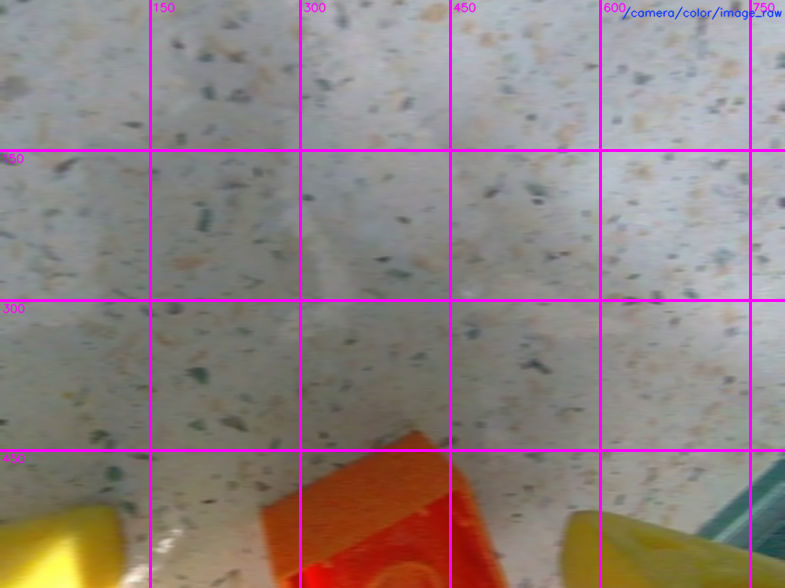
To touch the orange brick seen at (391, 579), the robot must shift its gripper 0.8 cm to the right, 0.4 cm down and 0.5 cm back.
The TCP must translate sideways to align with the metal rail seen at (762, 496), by 9.5 cm to the right.
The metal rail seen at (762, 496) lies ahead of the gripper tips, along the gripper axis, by 3.1 cm.
